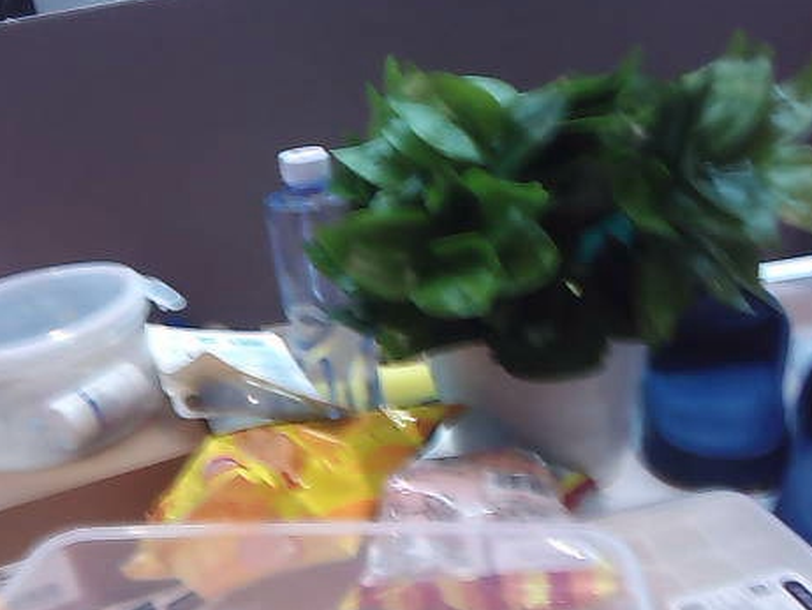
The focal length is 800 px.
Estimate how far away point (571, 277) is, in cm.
39.7
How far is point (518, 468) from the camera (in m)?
0.455
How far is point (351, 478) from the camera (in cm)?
46.2
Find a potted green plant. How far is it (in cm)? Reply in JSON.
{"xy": [568, 230], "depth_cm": 39.4}
